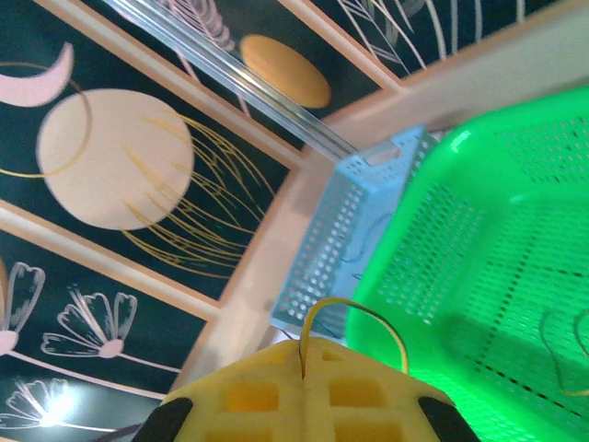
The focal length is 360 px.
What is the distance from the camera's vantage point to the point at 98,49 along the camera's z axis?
624mm

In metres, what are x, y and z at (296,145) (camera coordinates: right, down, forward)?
(0.005, -0.168, 0.765)

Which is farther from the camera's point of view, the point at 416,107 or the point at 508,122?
the point at 416,107

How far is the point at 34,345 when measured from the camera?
61.2 centimetres

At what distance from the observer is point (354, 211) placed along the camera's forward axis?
63.0 cm

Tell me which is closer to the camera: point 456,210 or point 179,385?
point 456,210

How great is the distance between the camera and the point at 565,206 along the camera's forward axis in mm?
327

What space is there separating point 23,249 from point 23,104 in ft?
0.780

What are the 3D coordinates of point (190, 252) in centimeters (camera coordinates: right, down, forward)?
(-19.9, 5.4, 70.0)

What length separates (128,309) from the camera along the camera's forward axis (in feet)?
2.181

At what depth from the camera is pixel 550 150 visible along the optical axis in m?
0.308

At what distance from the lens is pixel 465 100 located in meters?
0.468

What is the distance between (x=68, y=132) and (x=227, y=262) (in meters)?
0.362

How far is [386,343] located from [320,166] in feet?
1.651

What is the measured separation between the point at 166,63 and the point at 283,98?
227 mm

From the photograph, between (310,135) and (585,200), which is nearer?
(585,200)

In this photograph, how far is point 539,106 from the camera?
0.284 metres
